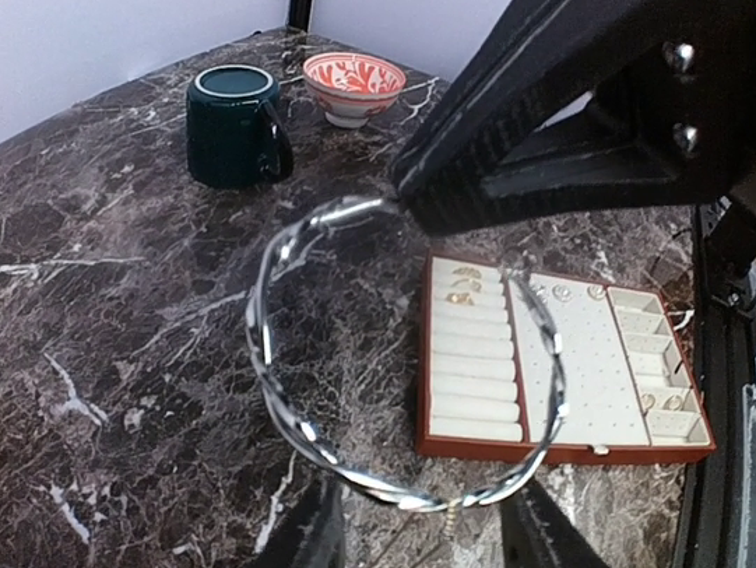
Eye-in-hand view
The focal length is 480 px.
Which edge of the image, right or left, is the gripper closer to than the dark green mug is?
Right.
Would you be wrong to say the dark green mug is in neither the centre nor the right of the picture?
No.
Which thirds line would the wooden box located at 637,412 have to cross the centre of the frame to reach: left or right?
Left.
